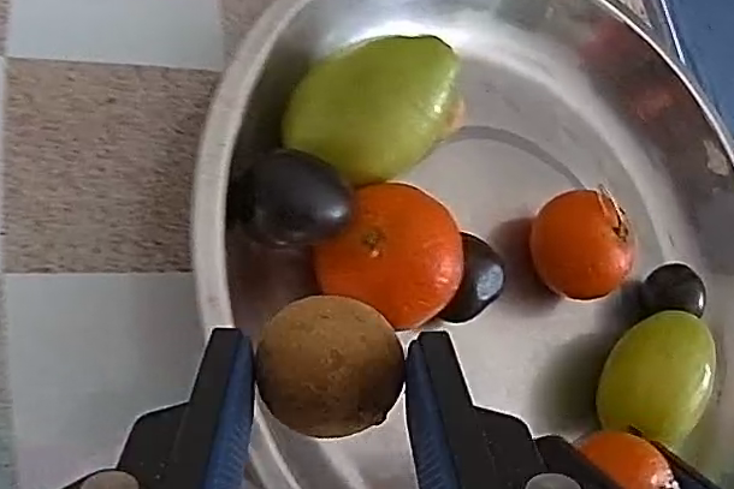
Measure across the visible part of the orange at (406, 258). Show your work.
Actual span ≈ 3.3 cm
Edge pixels: (346, 228), (458, 284)
Span in pixels = √((458 - 346)² + (284 - 228)²) = 125 px
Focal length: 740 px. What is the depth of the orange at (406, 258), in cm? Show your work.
Distance from the camera = focal length × actual span / span in pixels = 740 × 3.3 / 125 = 19.5 cm
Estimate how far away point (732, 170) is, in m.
0.27
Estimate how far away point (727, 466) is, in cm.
22.1
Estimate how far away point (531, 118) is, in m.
0.27
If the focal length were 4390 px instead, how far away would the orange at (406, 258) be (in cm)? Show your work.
Distance from the camera = focal length × actual span / span in pixels = 4390 × 3.3 / 125 = 115.9 cm
